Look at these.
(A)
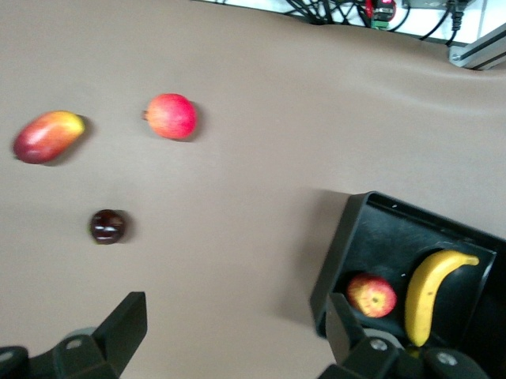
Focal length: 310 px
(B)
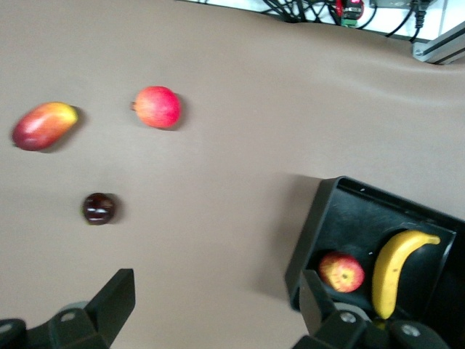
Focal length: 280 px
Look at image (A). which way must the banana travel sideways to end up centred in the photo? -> left
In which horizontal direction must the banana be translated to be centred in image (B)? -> left
